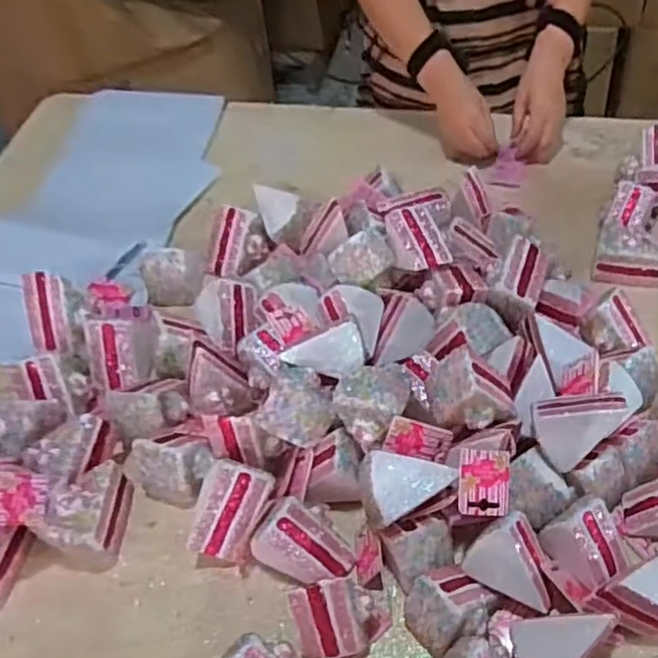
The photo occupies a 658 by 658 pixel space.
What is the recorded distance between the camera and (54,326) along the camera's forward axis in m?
0.807

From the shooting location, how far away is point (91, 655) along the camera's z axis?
1.877ft

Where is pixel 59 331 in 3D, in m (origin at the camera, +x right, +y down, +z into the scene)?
(-0.278, 0.018, 0.808)

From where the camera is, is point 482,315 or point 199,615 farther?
point 482,315

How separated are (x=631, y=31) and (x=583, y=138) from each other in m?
1.271

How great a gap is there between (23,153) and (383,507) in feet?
2.823

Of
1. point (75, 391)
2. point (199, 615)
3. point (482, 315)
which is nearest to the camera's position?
point (199, 615)

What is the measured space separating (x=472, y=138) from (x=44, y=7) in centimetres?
149.9

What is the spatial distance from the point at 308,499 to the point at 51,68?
1.928 m

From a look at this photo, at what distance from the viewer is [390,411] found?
59.1 cm

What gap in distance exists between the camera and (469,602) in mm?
499

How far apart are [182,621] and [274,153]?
0.736 metres

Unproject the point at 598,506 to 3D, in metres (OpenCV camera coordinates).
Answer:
(0.245, 0.160, 0.532)

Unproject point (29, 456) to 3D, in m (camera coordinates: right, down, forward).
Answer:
(-0.265, 0.129, 0.662)

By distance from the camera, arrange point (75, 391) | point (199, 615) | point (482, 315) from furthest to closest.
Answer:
point (75, 391)
point (482, 315)
point (199, 615)

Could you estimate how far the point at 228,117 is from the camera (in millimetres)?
1173

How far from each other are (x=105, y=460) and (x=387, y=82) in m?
0.848

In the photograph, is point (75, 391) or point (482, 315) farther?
point (75, 391)

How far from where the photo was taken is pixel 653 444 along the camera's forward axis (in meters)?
0.582

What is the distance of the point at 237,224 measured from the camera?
91.0 centimetres

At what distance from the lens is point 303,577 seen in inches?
22.51

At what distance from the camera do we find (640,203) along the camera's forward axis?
88.8 cm
